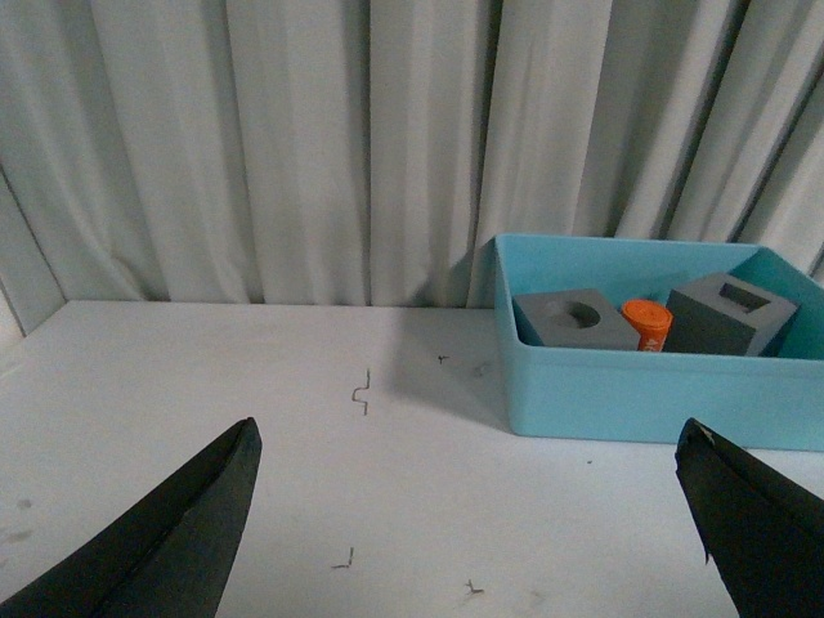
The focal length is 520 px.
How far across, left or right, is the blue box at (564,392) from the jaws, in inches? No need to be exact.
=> Right by 5 inches
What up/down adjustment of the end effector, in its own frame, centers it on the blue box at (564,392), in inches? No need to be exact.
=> Down by 8 inches
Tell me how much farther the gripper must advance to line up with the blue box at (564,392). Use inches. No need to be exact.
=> 10 inches
